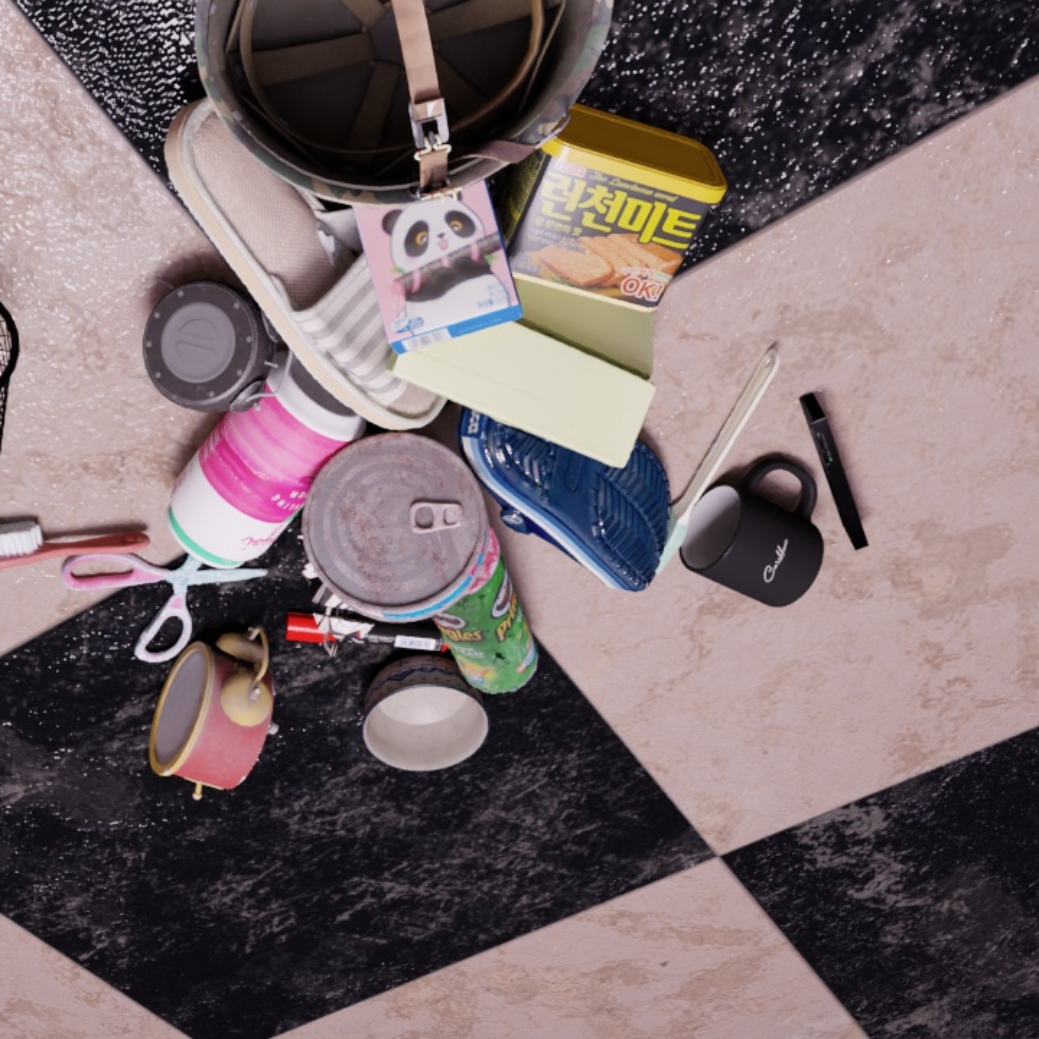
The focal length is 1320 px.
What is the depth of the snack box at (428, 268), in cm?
85.2
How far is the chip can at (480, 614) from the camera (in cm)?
106.6
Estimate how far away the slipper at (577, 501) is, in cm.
102.4
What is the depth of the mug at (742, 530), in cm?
108.2
